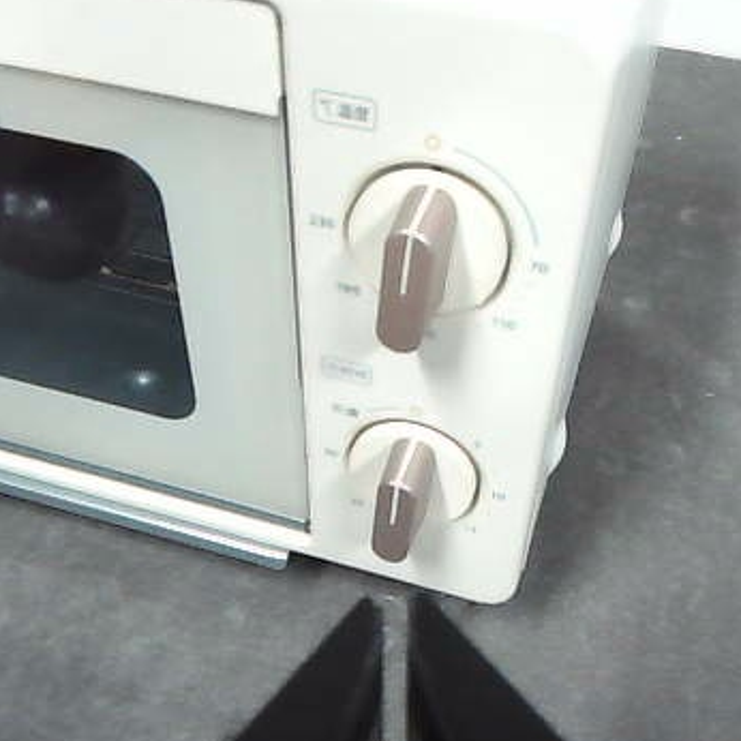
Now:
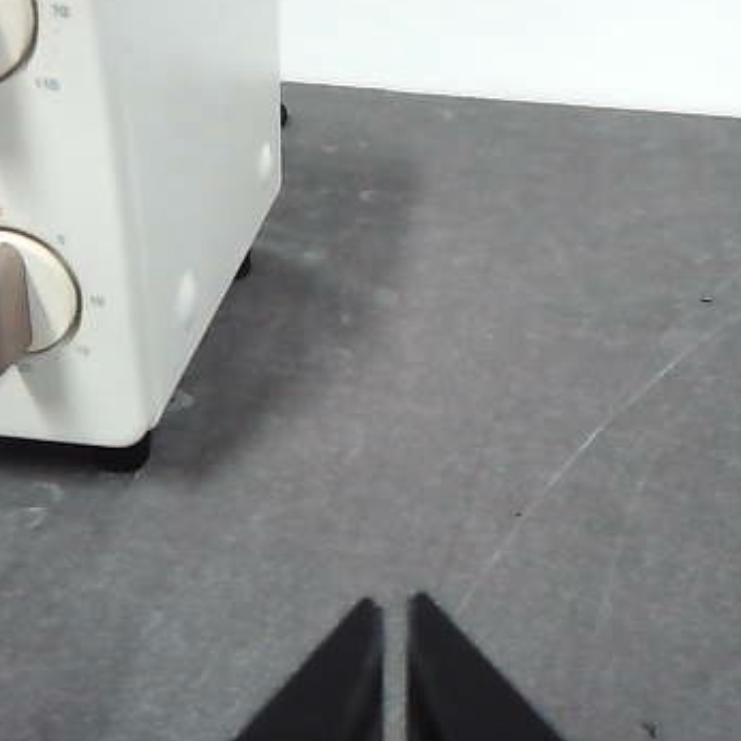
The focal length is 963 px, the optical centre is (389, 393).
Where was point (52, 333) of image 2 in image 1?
[446, 513]
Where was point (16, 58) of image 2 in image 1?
[479, 299]
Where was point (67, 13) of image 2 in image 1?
[545, 270]
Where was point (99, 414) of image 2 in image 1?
[473, 577]
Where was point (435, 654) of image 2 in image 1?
on the gripper
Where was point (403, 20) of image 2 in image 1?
out of view
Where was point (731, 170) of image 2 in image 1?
out of view
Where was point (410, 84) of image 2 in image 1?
[730, 51]
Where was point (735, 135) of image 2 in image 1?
out of view
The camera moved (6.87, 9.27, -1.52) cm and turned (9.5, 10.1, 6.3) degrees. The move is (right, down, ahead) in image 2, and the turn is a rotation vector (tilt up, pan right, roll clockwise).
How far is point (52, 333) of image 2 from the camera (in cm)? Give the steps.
In image 1: (446, 513)
Lens distortion: small
With the camera's turn undone = (446, 513) rotated by (-9.5, -10.1, -6.3) degrees = (297, 683)
Disparity in y = 683 - 333 = 350 px
Pixels from centre = 683 - 393 = 290 px
Depth = (focal length * move down - pixels from centre * move ahead) / disparity = (963 * 9.27 - 290 * (-1.52)) / 350 = (8927.01 - (-440.8)) / 350 = 9367.81 / 350 = 26.8 cm
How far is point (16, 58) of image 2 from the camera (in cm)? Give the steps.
In image 1: (479, 299)
Lens distortion: small
With the camera's turn undone = (479, 299) rotated by (-9.5, -10.1, -6.3) degrees = (307, 459)
Disparity in y = 459 - 58 = 401 px
Pixels from centre = 459 - 393 = 66 px
Depth = (focal length * move down - pixels from centre * move ahead) / disparity = (963 * 9.27 - 66 * (-1.52)) / 401 = (8927.01 - (-100.32)) / 401 = 9027.33 / 401 = 22.5 cm
